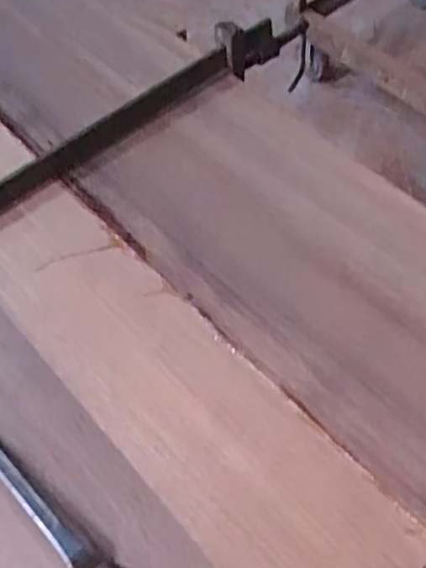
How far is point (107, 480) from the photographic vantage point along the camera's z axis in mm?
418

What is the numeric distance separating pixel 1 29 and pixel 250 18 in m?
1.133

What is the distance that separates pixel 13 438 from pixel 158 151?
0.925 ft

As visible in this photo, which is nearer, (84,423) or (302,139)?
(84,423)

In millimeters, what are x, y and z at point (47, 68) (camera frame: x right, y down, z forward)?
(-167, -216, 662)

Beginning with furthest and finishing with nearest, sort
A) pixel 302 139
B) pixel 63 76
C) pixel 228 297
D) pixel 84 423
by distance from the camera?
pixel 63 76 > pixel 302 139 > pixel 228 297 > pixel 84 423

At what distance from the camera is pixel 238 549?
385 millimetres

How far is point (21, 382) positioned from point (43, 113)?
0.912ft

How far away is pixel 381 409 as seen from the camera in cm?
43.2

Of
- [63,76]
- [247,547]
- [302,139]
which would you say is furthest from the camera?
[63,76]

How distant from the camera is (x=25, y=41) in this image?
68.6cm

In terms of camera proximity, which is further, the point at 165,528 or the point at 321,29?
the point at 321,29

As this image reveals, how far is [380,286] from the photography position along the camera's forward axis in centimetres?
49.2

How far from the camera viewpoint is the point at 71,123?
1.974 feet

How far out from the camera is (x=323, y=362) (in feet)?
1.485

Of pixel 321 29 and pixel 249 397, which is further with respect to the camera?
pixel 321 29

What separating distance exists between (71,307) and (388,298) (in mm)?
245

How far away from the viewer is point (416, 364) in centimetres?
45.2

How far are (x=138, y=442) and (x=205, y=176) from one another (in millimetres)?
246

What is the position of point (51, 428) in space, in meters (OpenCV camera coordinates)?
(-0.113, 0.102, 0.441)

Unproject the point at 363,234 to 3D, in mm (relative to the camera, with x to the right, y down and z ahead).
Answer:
(121, -39, 516)

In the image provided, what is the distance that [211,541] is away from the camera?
1.278 feet

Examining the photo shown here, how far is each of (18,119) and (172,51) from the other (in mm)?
169
